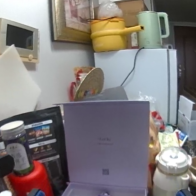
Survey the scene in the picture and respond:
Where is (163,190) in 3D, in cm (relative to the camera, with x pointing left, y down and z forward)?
(-16.2, 22.3, 37.2)

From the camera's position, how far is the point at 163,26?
1009mm

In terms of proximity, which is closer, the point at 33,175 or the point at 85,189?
the point at 33,175

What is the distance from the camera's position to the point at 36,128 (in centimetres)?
46.9

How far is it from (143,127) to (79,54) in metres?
0.827

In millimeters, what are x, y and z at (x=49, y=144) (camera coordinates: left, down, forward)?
(135, 126, 471)

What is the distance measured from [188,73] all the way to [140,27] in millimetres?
3074

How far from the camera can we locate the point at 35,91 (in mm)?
690

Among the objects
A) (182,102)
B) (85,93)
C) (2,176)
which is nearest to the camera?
(2,176)

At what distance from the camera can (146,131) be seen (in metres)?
0.404

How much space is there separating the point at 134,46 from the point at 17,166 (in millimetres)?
1101

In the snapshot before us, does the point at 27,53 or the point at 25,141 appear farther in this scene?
the point at 27,53

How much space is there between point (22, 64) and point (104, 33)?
0.574 metres

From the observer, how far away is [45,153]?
0.465 metres

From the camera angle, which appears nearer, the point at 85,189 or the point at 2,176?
the point at 2,176

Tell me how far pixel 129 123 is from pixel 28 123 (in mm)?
273

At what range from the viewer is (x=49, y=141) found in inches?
18.55

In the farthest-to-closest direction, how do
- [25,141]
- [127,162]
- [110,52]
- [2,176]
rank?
1. [110,52]
2. [127,162]
3. [25,141]
4. [2,176]

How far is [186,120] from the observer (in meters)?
0.799

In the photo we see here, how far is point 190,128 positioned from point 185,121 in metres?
0.062

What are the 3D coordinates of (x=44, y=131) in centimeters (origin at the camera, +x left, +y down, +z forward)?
(14.9, 8.8, 47.3)

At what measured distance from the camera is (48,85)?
2.706 feet

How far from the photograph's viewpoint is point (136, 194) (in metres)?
0.415
